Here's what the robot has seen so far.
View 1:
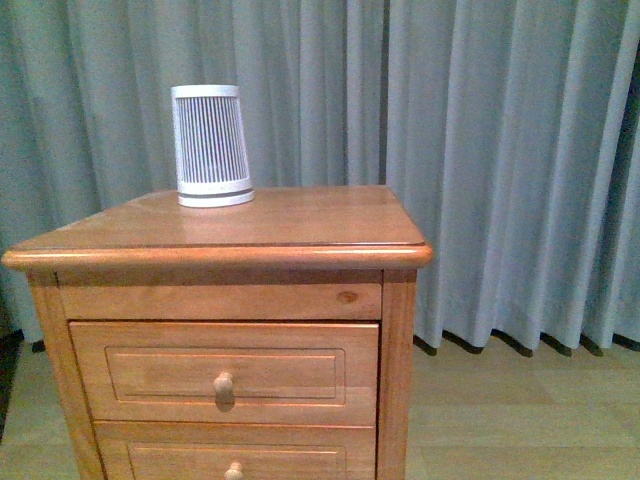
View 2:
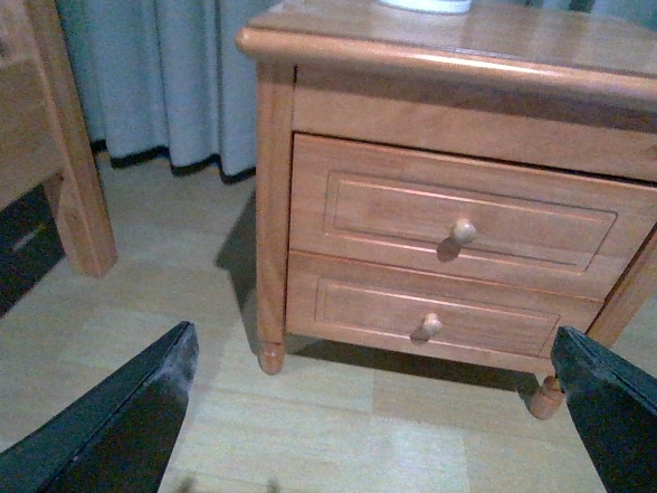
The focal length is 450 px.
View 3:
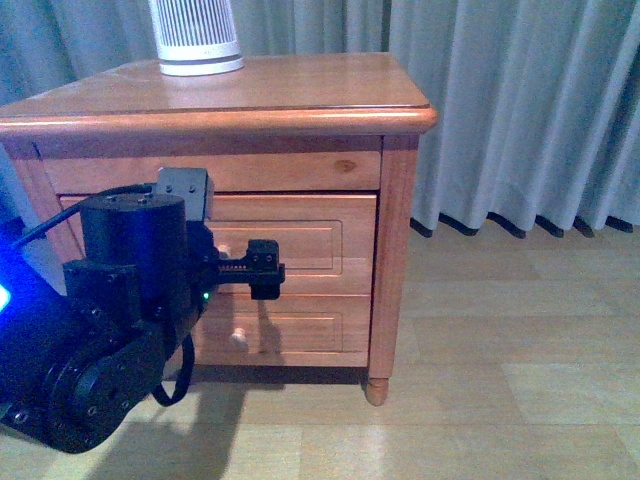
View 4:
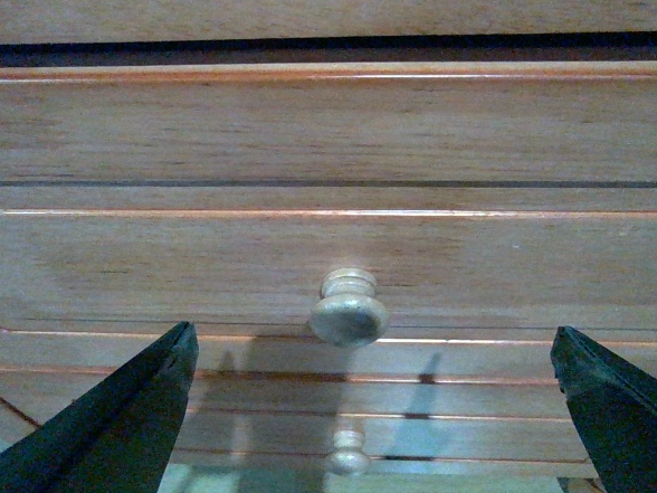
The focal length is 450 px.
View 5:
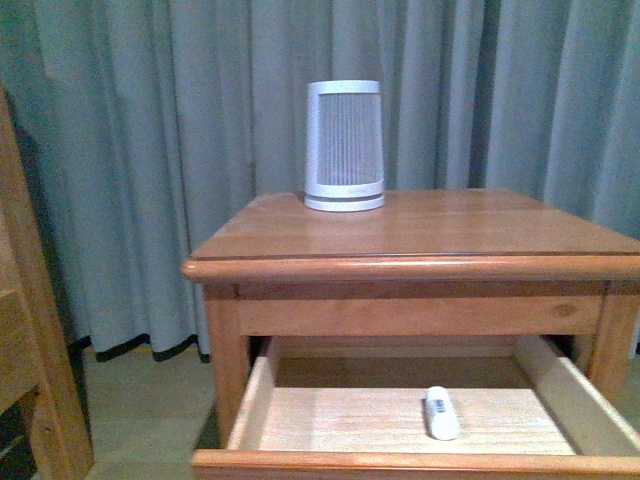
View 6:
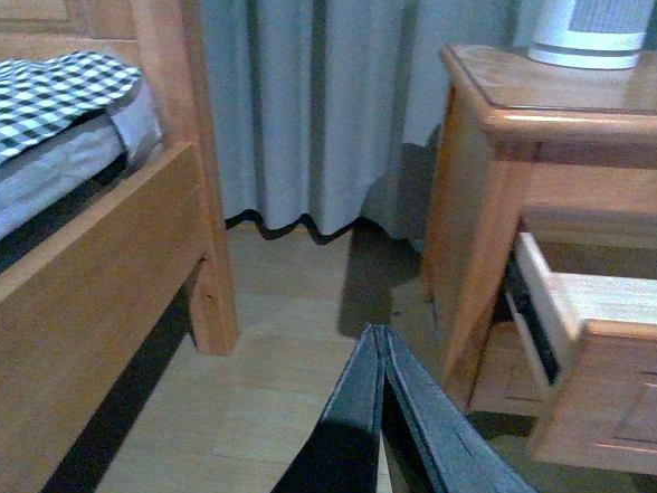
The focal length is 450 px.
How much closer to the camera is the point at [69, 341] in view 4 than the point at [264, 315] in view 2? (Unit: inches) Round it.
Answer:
17in
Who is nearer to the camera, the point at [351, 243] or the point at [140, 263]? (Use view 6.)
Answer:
The point at [140, 263]
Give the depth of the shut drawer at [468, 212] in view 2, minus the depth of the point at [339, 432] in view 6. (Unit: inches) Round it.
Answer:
15in
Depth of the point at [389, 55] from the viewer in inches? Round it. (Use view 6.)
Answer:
35in
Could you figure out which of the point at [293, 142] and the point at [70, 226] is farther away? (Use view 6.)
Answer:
The point at [293, 142]
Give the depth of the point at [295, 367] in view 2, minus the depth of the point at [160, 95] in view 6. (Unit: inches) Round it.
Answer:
6in
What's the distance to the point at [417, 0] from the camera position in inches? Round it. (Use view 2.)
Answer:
21in
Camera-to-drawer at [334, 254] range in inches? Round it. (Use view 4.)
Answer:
5in
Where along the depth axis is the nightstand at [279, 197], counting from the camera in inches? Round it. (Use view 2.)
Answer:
19in
